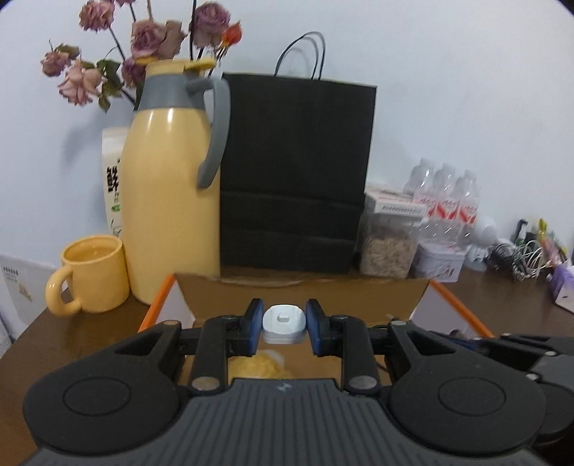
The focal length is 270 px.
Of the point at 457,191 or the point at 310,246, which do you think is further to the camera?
the point at 457,191

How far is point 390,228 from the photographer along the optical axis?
429 mm

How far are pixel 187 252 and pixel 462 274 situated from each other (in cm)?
56.1

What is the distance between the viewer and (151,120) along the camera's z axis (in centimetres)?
25.9

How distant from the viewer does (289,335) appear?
0.394ft

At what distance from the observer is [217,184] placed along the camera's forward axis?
329 mm

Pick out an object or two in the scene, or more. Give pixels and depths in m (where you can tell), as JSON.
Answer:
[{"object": "open orange cardboard box", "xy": [305, 292]}, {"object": "small white plastic charger", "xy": [284, 323], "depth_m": 0.125}, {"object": "black paper bag", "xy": [294, 172], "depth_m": 0.420}, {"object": "yellow mug", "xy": [93, 274], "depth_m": 0.271}, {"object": "yellow thermos jug", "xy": [172, 201], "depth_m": 0.283}]

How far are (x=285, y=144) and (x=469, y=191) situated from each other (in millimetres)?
434

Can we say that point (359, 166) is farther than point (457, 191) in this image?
No

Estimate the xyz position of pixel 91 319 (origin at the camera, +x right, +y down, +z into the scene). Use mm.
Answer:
(-254, 105, 273)

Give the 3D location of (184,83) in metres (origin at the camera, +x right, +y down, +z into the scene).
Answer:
(-0.116, -0.181, 0.258)

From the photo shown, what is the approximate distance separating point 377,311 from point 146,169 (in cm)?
33.2

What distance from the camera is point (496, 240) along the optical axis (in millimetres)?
542

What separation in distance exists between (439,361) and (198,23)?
415mm

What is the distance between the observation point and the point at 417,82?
45.2 cm

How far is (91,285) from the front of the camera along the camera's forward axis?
27.2cm

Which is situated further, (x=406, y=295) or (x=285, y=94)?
(x=285, y=94)

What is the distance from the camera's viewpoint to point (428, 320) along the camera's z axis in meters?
0.304
